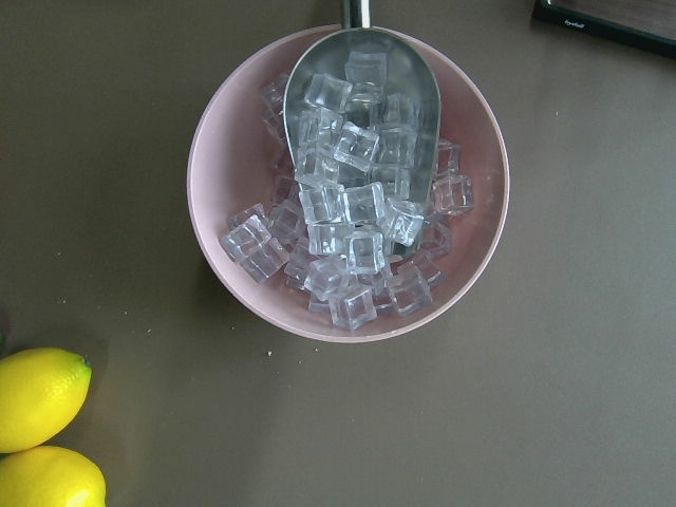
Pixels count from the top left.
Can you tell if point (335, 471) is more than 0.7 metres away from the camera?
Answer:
no
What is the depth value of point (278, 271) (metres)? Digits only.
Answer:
0.351
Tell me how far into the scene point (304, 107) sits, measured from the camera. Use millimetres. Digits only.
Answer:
319
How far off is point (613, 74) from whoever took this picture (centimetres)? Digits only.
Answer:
40.8
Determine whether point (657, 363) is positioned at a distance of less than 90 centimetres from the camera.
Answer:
yes
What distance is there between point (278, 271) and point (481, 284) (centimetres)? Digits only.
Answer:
16.6
